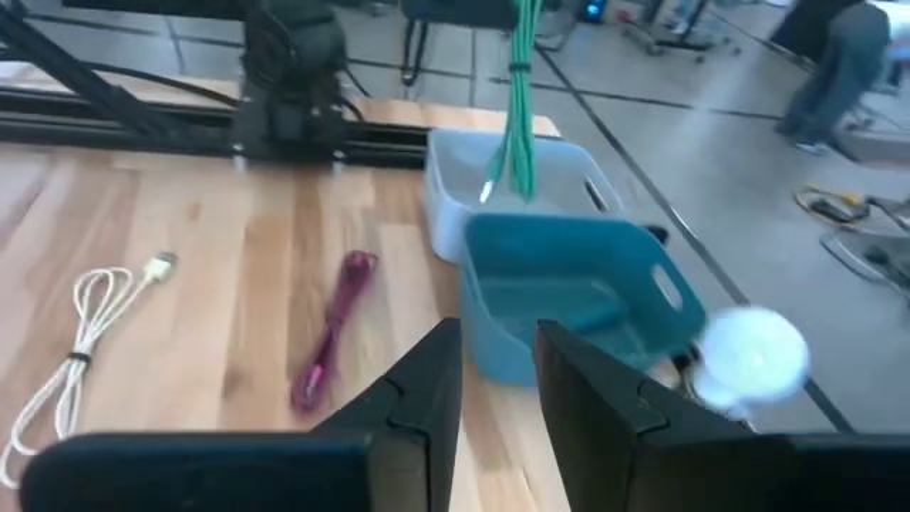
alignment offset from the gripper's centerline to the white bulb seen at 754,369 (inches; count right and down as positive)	6.7, 4.2
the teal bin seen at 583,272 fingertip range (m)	0.399
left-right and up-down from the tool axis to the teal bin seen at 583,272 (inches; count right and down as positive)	4.8, 5.1
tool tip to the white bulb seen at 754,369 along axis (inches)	5.6
